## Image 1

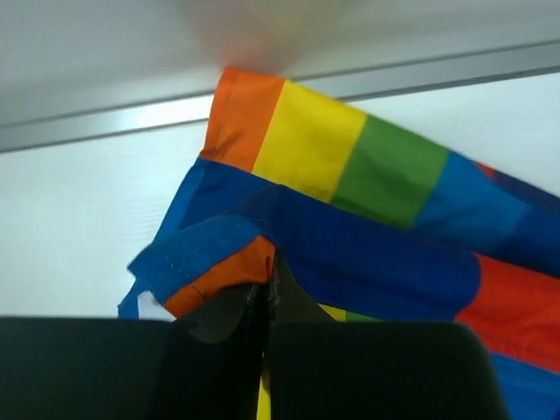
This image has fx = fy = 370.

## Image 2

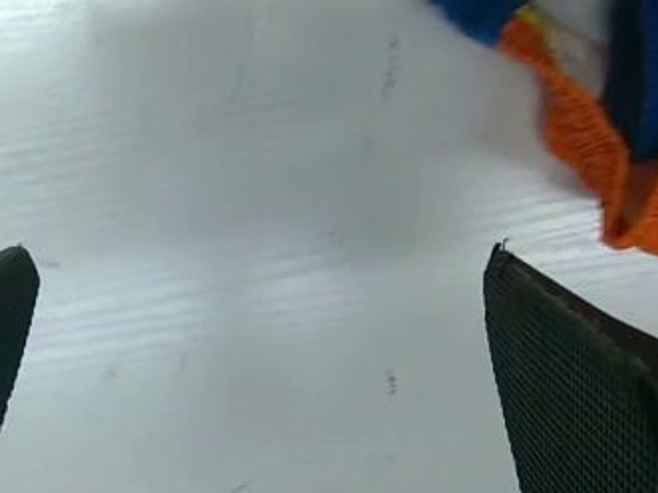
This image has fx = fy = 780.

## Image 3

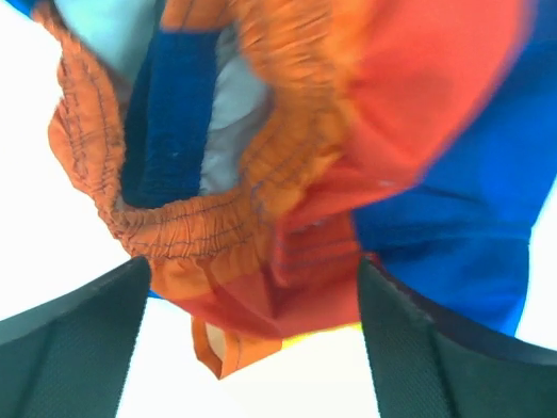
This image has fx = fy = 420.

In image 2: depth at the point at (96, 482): 12.8 in.
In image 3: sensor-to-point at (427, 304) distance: 4.0 in.
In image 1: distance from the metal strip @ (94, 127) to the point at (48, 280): 5.3 in.
